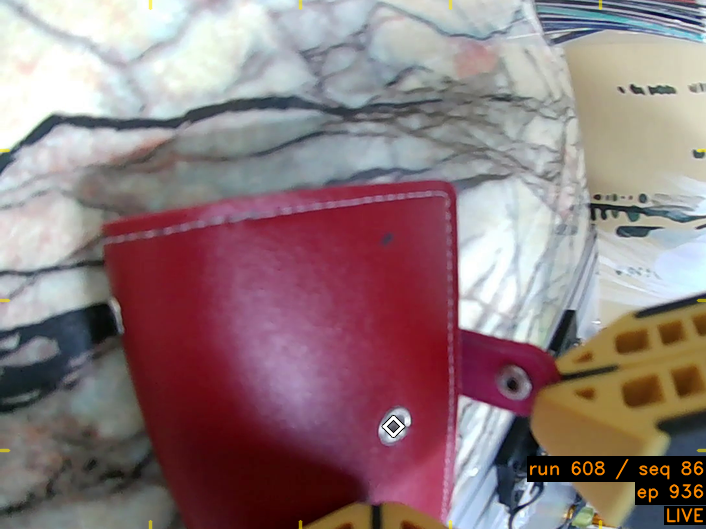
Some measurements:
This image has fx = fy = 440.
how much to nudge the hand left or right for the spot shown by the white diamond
1.0 cm to the right
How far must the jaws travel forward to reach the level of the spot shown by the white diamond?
1.0 cm
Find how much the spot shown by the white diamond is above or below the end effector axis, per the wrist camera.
1.6 cm up
